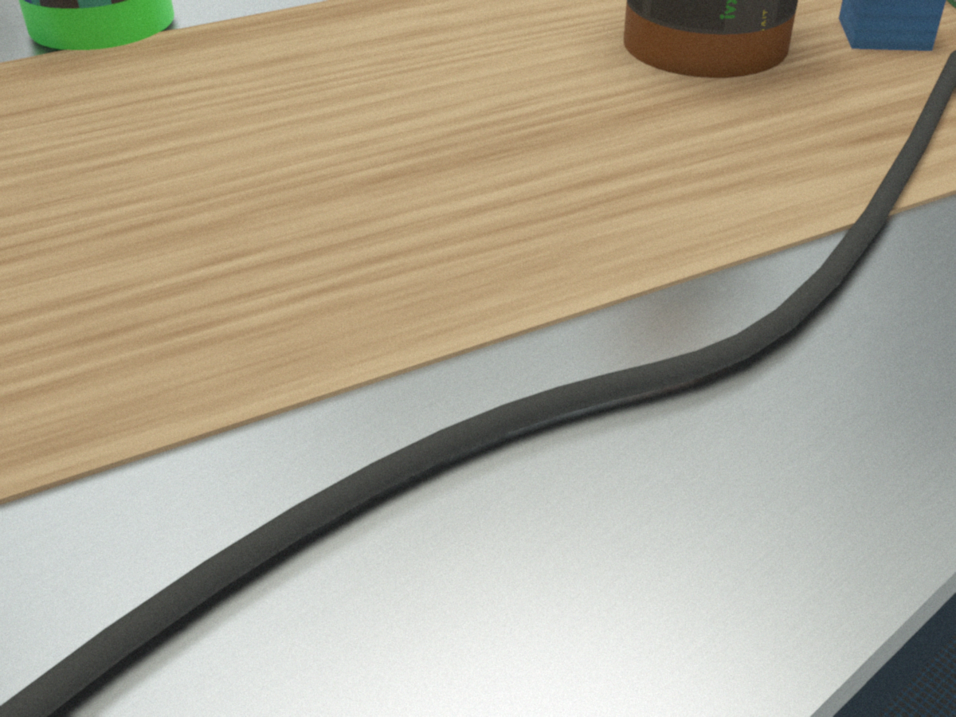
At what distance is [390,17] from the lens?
0.39 m

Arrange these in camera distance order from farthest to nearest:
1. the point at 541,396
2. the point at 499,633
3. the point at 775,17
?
the point at 775,17 → the point at 541,396 → the point at 499,633

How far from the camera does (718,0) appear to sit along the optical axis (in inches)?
13.12

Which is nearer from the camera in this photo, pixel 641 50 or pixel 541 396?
pixel 541 396

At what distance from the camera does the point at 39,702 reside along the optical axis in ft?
0.55

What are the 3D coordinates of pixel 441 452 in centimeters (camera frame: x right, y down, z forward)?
(-0.7, 1.9, 21.0)

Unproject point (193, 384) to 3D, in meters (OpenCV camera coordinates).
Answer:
(-0.063, 0.006, 0.234)

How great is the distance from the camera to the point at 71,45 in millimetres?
372

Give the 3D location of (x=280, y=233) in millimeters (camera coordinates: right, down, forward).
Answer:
(-53, -33, 280)

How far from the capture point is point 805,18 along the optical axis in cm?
38.7

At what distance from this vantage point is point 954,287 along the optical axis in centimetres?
26.0

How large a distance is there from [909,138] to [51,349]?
0.789 feet

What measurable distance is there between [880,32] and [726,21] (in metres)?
0.06

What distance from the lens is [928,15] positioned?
0.36 meters

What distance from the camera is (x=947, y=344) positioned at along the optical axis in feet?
0.80

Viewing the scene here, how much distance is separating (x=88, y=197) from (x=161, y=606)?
0.15 metres

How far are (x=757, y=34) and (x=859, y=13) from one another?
0.144 feet

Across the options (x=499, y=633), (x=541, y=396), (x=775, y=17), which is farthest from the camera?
(x=775, y=17)

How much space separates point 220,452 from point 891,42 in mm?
275

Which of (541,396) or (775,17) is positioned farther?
(775,17)

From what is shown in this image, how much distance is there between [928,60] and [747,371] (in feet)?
0.61

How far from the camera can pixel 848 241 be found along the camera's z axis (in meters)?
0.26
